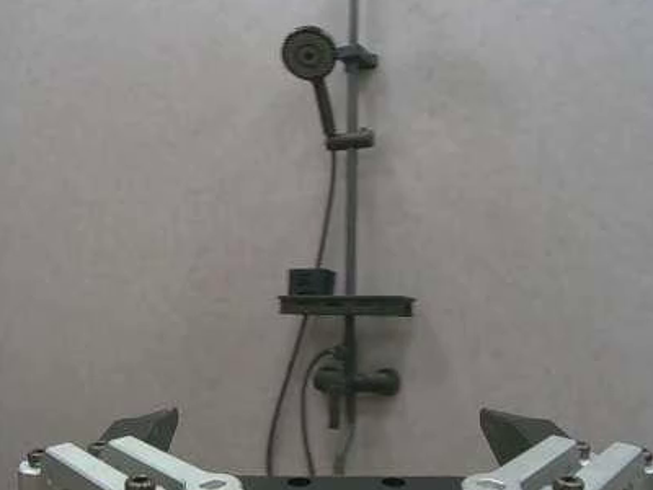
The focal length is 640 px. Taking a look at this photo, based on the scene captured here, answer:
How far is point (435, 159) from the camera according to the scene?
1.39 m

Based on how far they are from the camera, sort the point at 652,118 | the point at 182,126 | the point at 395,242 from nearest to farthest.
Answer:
the point at 652,118
the point at 395,242
the point at 182,126

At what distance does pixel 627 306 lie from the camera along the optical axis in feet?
3.97

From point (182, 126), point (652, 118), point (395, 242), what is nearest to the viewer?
point (652, 118)

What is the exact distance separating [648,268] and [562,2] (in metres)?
0.56

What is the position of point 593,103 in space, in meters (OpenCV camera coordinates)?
(0.519, -0.275, 1.274)

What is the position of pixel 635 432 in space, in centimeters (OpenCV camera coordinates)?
(56.0, 33.9, 115.9)

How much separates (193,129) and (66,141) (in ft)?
1.47

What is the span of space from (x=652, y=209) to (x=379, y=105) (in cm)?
59.7

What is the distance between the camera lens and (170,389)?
158.8 cm

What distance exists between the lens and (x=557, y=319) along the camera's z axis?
4.115 ft

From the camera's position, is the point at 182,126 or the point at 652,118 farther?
the point at 182,126

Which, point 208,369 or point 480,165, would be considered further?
point 208,369

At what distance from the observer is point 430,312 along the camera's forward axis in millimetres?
1353

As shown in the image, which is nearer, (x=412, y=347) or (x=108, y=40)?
(x=412, y=347)

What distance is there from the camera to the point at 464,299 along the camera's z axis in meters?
1.33

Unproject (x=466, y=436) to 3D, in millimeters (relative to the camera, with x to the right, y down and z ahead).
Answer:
(283, 391, 1294)

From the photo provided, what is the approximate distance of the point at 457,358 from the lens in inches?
52.00

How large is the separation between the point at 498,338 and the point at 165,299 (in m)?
0.83

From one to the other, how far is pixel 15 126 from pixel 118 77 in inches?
16.16

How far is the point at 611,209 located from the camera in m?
1.24

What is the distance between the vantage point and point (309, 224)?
1.49 metres

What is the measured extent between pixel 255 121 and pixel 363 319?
0.56 metres
